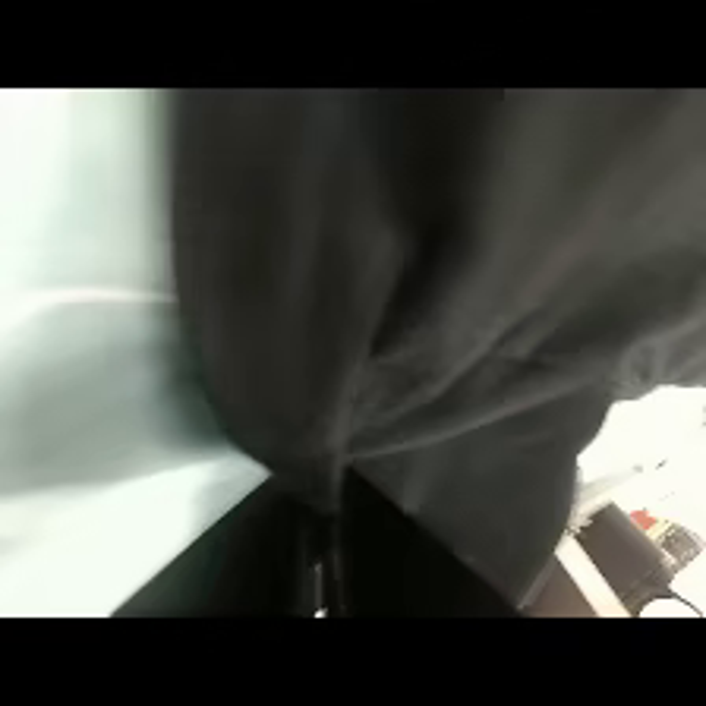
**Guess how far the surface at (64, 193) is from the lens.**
8.4cm

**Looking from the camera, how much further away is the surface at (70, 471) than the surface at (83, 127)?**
4.5cm

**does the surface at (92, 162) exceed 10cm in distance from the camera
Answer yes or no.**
no

